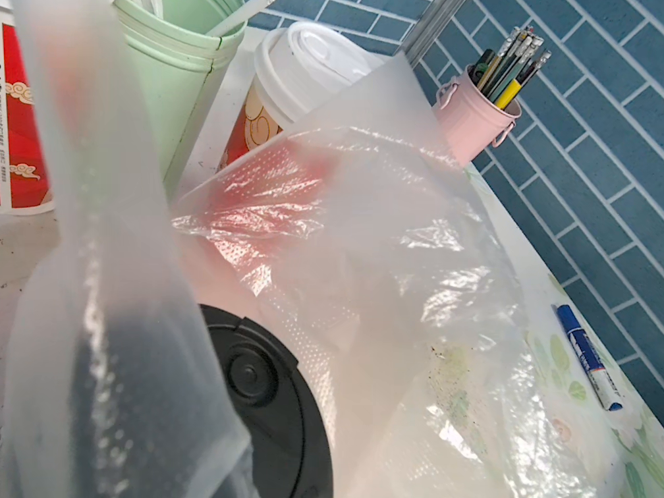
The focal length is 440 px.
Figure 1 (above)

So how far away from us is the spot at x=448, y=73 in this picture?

around 0.867 m

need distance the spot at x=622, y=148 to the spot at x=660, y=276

around 0.173 m

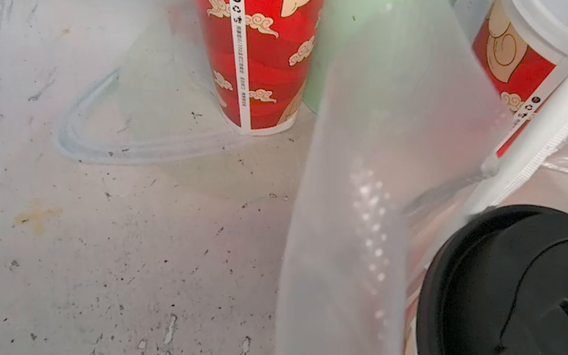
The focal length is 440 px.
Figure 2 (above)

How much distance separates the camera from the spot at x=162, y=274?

around 0.298 m

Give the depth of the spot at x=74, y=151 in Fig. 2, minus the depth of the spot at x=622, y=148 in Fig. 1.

-0.379 m

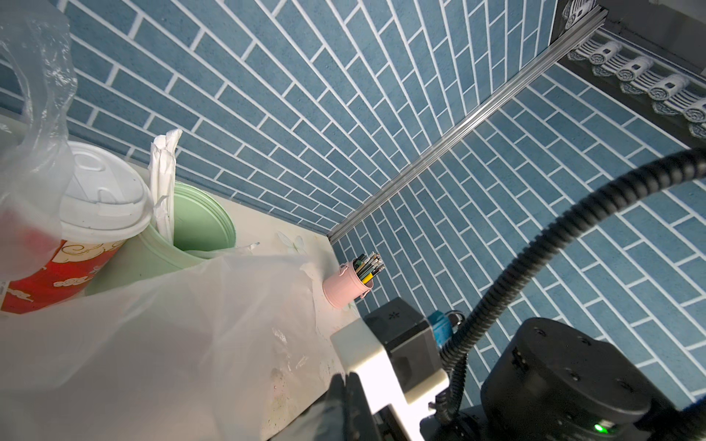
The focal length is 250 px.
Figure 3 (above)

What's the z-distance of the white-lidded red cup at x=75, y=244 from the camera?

around 0.191 m

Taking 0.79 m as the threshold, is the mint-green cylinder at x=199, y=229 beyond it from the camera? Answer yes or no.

no

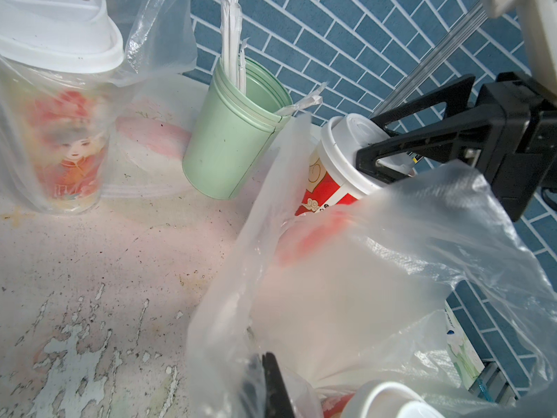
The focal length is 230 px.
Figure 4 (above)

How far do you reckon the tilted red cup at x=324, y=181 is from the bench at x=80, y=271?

around 0.252 m

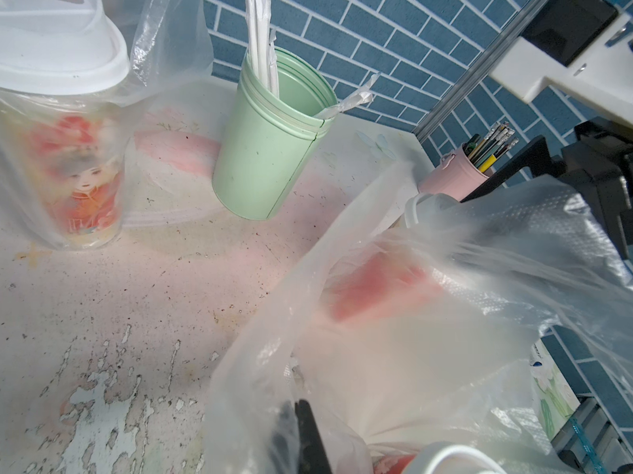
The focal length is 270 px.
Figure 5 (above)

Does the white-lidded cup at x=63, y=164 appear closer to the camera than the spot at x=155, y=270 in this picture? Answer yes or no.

yes

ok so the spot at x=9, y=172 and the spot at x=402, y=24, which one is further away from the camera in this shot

the spot at x=402, y=24

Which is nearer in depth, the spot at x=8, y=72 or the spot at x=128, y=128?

the spot at x=8, y=72

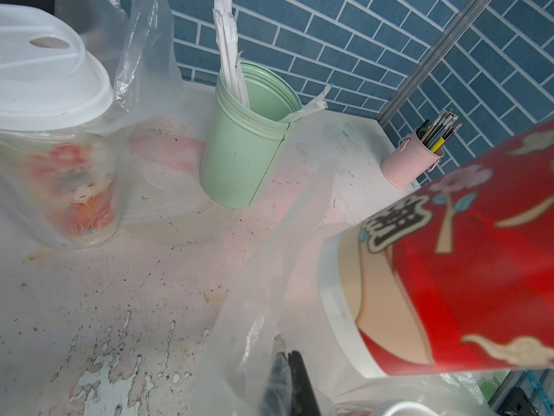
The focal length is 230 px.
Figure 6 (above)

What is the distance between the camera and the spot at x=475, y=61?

around 0.627 m

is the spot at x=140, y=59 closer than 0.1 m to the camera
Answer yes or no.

no

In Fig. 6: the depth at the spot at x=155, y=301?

around 0.265 m

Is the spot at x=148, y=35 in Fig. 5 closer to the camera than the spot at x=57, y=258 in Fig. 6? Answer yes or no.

yes

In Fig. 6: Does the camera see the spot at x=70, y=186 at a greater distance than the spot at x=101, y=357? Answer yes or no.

no

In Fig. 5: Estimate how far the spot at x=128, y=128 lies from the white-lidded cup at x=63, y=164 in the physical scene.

around 0.044 m

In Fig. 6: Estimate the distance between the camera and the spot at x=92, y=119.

around 0.163 m

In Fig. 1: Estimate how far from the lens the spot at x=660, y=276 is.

around 0.703 m

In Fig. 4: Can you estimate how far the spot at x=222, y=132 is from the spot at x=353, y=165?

around 0.173 m

